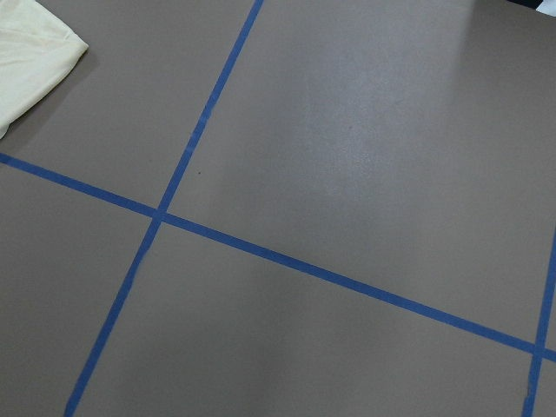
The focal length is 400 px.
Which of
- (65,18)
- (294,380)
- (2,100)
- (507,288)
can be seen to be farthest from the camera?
(65,18)

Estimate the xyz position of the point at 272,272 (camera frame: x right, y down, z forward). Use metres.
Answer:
(-0.007, 0.065, 0.402)

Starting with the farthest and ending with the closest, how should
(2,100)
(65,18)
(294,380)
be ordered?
(65,18) → (2,100) → (294,380)

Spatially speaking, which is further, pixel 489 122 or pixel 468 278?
pixel 489 122

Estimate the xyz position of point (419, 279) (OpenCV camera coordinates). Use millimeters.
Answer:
(141, 73, 405)

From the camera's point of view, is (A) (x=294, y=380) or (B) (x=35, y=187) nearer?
(A) (x=294, y=380)

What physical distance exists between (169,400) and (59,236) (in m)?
0.19

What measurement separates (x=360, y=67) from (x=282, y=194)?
0.18 m

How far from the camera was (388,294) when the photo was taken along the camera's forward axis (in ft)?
1.31

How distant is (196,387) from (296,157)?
24.9 cm

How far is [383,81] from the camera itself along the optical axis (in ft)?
1.52

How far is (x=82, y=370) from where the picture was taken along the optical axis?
0.37m

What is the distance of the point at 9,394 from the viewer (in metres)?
0.36

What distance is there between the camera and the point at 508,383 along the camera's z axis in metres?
0.38

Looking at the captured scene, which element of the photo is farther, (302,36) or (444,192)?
(302,36)

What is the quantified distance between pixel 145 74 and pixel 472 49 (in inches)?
15.11

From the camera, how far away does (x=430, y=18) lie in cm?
48.8

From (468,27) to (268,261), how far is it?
0.37 meters

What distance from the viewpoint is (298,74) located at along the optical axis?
0.46m

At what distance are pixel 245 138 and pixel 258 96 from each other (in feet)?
0.17

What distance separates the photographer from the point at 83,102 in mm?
443

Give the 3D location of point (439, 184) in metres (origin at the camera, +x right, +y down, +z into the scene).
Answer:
(0.172, -0.024, 0.432)

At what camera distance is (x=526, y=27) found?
1.606 ft
